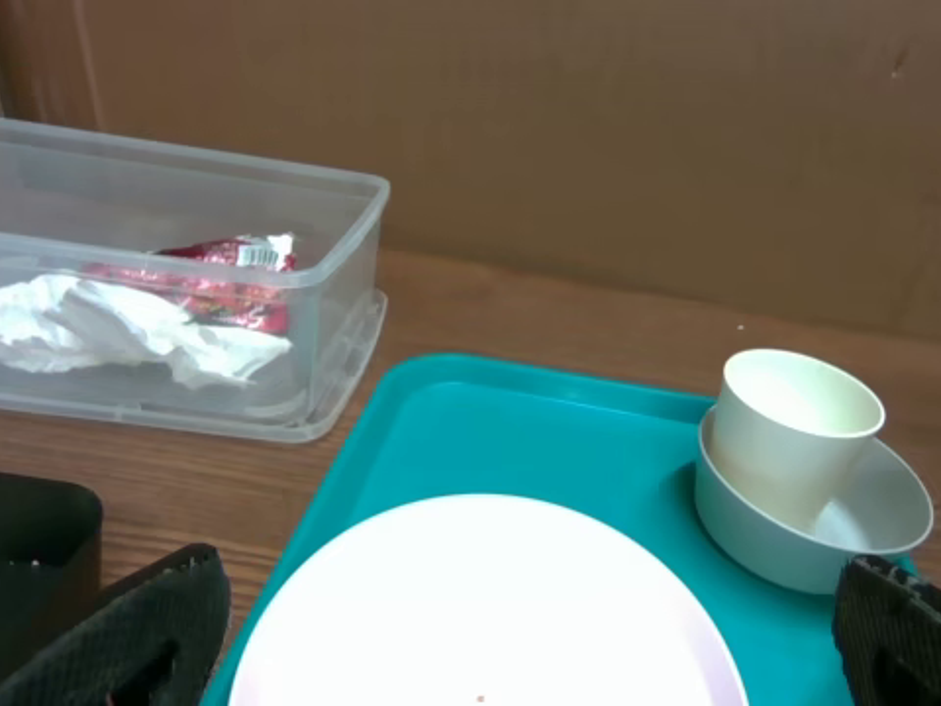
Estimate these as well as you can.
### Should the red strawberry snack wrapper located at <222, 302> be moved right or left so that it lands in the horizontal middle of the photo?
Right

### If a person nudged the tray located at <479, 424> into line with the gripper, toward which side of the image would they nudge it?
Right

### Up or down in the image: which way must the red strawberry snack wrapper located at <222, 302> move to reach the tray located at <479, 424>?
Down

### would the gripper's fingertips end up beyond the red strawberry snack wrapper located at <222, 302> after going 10 centimetres forward?
No

